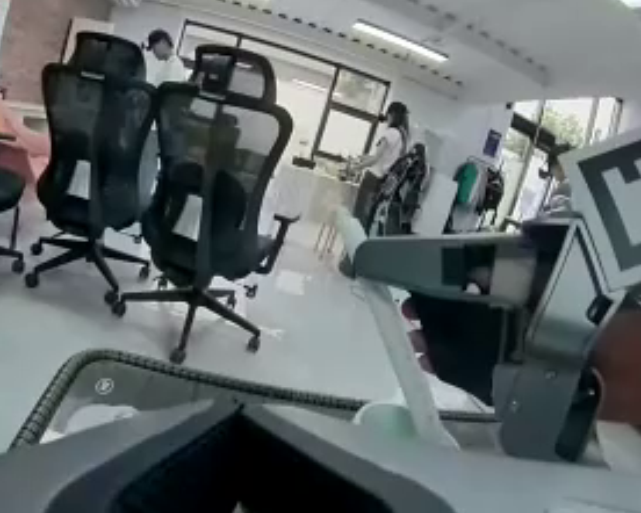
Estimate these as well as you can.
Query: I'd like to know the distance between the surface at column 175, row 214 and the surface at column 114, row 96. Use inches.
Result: Best guess: 21 in.
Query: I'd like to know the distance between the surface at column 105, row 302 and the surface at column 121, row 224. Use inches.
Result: Best guess: 15 in.
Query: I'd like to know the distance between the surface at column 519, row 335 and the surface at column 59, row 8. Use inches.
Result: Best guess: 184 in.
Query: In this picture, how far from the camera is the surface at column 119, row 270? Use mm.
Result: Depth: 1702 mm.
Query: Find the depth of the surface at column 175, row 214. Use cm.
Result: Its depth is about 118 cm.
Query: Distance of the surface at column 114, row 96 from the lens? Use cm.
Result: Estimated at 108 cm.
